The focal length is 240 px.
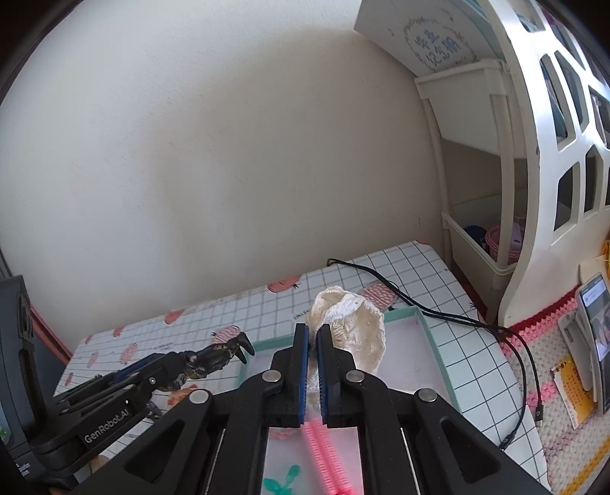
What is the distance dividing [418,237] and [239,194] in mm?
386

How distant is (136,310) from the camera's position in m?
0.615

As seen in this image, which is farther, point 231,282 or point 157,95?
point 231,282

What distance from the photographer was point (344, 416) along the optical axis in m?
0.065

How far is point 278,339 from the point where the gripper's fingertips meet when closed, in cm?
17.5

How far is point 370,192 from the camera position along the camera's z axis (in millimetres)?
424

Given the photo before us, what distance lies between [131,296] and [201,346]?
0.422m

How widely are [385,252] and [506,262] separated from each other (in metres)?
0.215

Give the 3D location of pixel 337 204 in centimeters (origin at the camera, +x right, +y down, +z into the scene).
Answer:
(5.5, -12.5, 43.9)

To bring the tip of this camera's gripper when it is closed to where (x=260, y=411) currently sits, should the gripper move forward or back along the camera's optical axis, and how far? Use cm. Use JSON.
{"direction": "back", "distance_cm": 6.9}

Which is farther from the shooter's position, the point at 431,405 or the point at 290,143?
the point at 290,143

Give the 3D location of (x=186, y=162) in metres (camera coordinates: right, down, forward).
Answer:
(-0.238, -0.207, 0.377)

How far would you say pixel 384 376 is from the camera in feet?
0.747

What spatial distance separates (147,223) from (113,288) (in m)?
0.335

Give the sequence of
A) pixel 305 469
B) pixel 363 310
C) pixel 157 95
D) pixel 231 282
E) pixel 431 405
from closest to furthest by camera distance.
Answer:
pixel 431 405
pixel 363 310
pixel 305 469
pixel 157 95
pixel 231 282

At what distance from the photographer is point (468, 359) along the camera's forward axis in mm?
202

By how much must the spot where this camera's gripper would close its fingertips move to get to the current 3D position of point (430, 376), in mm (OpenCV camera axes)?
(127, 77, 77)

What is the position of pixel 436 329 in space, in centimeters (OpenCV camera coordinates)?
(15.6, 7.5, 25.1)

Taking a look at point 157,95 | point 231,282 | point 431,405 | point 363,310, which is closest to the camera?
point 431,405

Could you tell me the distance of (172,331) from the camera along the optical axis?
438 millimetres

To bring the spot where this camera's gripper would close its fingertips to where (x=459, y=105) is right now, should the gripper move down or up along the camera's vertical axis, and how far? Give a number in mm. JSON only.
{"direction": "up", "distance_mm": 260}

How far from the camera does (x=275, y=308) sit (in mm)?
389

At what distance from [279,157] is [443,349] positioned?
39.3cm

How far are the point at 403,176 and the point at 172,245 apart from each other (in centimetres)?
52.4

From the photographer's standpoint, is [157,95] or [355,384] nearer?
[355,384]

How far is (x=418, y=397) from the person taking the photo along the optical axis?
6.3 centimetres

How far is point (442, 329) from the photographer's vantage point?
247mm
